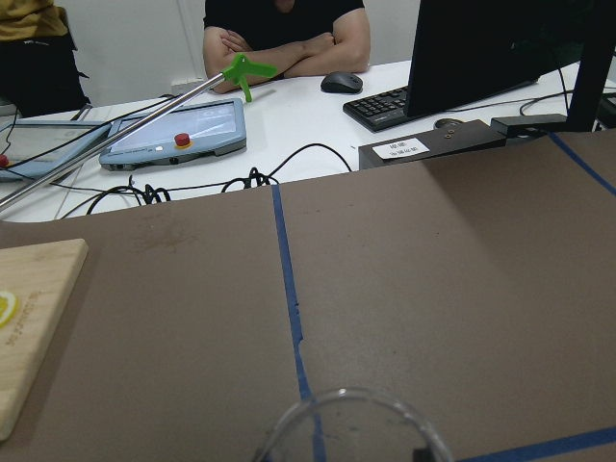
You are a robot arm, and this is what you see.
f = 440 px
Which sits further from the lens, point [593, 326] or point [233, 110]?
point [233, 110]
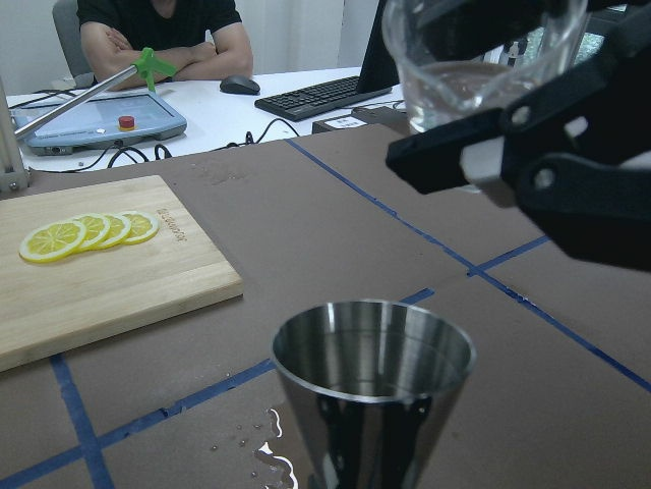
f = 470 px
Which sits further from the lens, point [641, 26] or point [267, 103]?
point [267, 103]
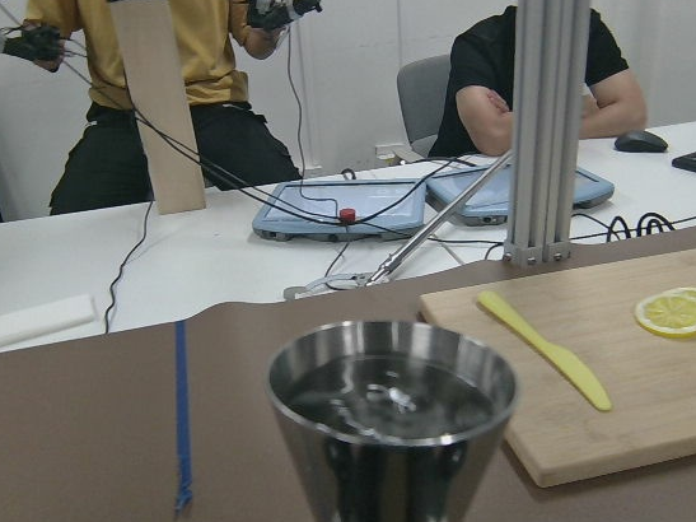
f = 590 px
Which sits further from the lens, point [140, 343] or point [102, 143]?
point [102, 143]
